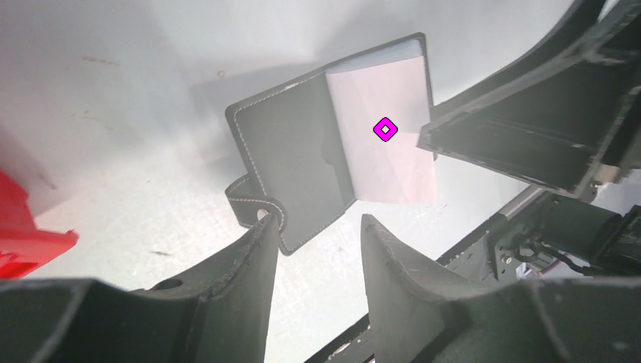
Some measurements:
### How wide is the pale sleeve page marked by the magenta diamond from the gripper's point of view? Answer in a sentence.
The real width of the pale sleeve page marked by the magenta diamond is roughly 5.7 cm.

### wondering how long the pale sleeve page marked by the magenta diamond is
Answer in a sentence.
The maximum extent of the pale sleeve page marked by the magenta diamond is roughly 10.2 cm.

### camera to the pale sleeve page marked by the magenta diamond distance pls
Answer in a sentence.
The distance between the lens and the pale sleeve page marked by the magenta diamond is 20.5 cm.

